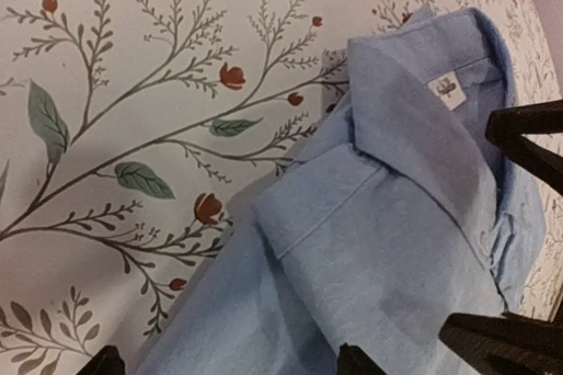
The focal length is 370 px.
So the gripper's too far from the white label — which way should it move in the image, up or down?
Up
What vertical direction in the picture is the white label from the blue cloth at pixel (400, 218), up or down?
Up
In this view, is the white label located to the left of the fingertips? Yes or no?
No
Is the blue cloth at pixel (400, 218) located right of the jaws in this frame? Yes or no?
Yes
